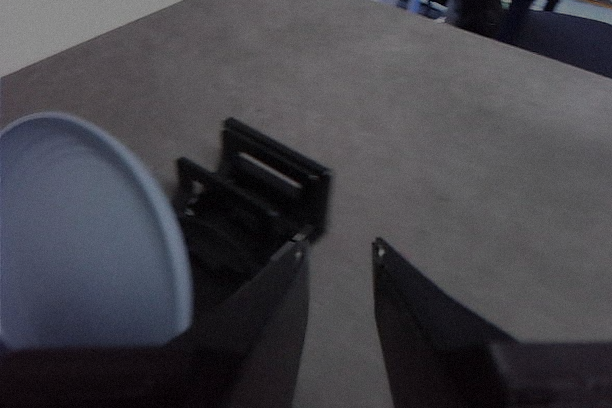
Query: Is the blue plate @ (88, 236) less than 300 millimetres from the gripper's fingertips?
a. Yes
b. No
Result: a.
